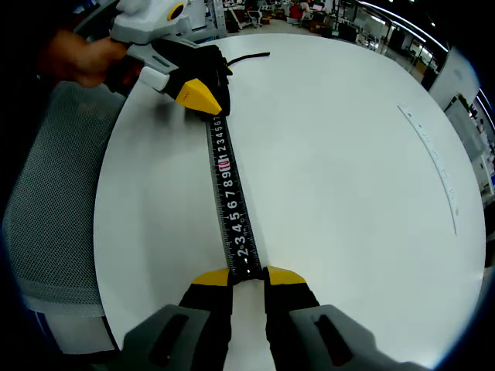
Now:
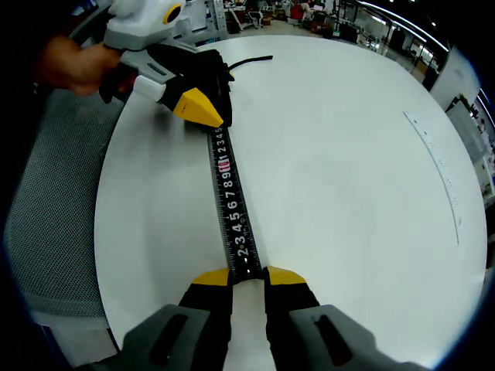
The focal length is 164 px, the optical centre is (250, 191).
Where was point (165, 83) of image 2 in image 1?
[168, 73]
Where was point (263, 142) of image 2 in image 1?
[260, 131]
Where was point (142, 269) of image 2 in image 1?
[140, 254]
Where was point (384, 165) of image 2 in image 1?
[378, 155]
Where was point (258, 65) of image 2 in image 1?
[257, 61]
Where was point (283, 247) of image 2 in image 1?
[279, 229]
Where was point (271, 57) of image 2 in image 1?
[269, 54]
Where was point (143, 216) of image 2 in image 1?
[143, 201]
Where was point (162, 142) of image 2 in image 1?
[163, 132]
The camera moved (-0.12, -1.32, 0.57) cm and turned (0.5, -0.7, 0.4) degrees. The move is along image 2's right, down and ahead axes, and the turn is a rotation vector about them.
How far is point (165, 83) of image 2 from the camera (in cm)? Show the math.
Match in image 1: (168, 73)
Lens distortion: too large to triangulate
Depth by eye ≈ 10.7 cm
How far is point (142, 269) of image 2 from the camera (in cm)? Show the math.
Match in image 1: (140, 254)
Lens distortion: too large to triangulate
Depth by eye ≈ 12.5 cm
